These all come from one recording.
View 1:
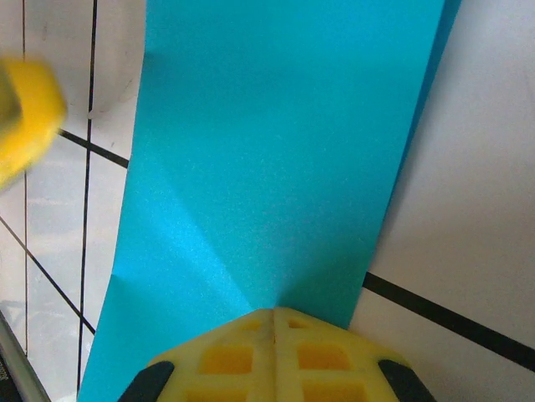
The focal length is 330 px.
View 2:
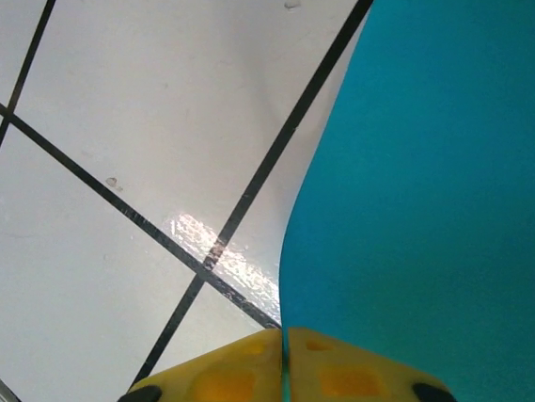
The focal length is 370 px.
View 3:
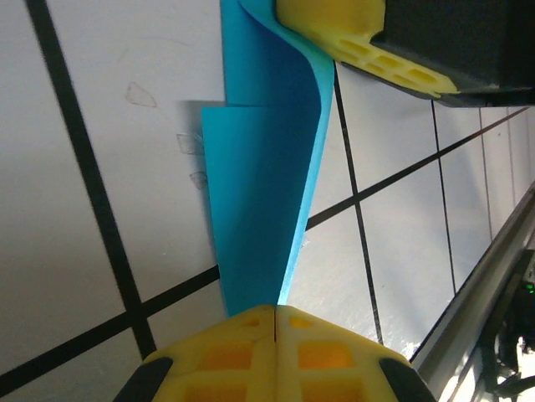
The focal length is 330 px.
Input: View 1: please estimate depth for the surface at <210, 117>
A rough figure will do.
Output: The estimated depth of the surface at <210, 117> from the camera is 104 mm.
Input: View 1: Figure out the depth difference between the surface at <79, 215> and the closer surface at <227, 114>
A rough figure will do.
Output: With the surface at <227, 114> set to zero depth, the surface at <79, 215> sits at 81 mm.
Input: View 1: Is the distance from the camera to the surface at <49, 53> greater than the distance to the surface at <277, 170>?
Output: yes
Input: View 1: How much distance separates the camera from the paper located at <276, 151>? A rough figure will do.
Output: The paper located at <276, 151> lies at roughly 89 mm from the camera.
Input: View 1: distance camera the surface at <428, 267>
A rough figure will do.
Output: The surface at <428, 267> sits 68 mm from the camera.
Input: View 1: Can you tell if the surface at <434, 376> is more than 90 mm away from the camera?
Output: no
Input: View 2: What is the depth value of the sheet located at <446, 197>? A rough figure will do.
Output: Measured from the camera, the sheet located at <446, 197> is 87 mm away.
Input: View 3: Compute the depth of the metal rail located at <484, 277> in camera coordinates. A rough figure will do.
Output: The z-distance from the camera to the metal rail located at <484, 277> is 278 mm.
